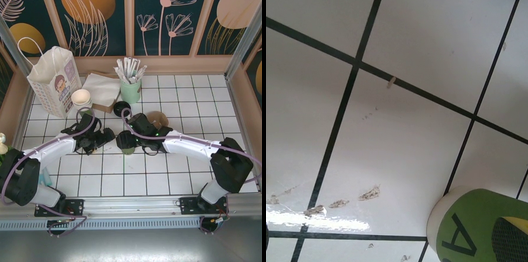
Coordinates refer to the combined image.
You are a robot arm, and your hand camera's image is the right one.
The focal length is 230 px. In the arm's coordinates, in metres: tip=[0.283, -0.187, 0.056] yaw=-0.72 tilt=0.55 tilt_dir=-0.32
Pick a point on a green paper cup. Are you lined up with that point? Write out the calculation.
Green paper cup: at (472, 235)
Where the gripper would land: (338, 183)
Gap right in the picture: about 0.065 m
Gap up in the picture: about -0.030 m
Picture right, in the arm's axes = (cos(yaw), sin(yaw)) = (cos(-0.72), sin(-0.72)) = (0.752, -0.659)
Picture up, in the arm's axes = (-sin(yaw), cos(yaw)) = (0.659, 0.752)
Move = gap right * picture right + gap up * picture up = 0.065 * (0.752, -0.659) + (-0.030) * (0.659, 0.752) = (0.029, -0.065) m
New position = tip + move = (0.283, -0.187) + (0.029, -0.065) = (0.312, -0.252) m
Distance to move = sqrt(0.029^2 + (-0.065)^2) = 0.071 m
Lined up (within 0.02 m)? 0.071 >= 0.02, so no
